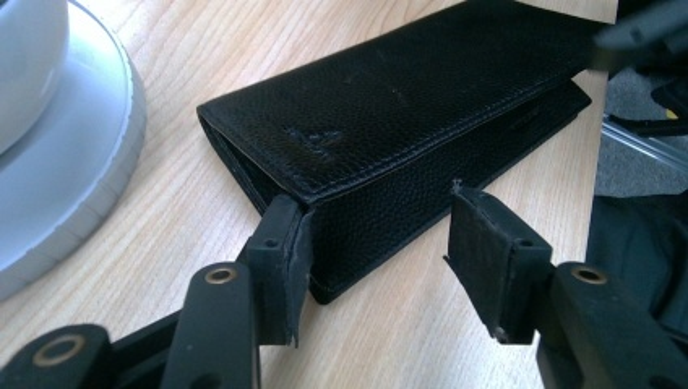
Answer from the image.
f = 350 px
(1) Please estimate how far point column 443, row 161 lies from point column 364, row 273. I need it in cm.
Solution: about 6.8 cm
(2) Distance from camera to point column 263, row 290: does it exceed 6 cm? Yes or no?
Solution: yes
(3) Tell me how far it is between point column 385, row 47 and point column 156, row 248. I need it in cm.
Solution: about 14.0 cm
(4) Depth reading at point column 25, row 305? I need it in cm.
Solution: about 12.0 cm
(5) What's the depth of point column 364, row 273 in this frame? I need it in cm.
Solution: about 13.6 cm
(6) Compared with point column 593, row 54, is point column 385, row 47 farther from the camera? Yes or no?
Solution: yes
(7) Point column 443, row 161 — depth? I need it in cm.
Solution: about 16.6 cm
